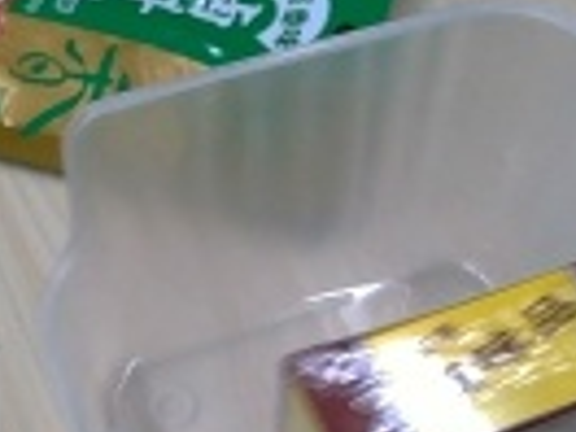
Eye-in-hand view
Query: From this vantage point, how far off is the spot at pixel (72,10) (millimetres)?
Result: 346 millimetres
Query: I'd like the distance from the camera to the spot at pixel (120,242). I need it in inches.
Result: 9.3 inches
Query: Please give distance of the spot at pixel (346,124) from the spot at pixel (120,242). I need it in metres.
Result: 0.064 metres
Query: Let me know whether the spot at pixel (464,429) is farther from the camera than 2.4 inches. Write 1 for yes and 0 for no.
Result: 1
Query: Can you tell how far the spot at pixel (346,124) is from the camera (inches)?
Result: 9.5 inches
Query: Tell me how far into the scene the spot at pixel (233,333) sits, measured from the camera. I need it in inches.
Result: 11.0 inches
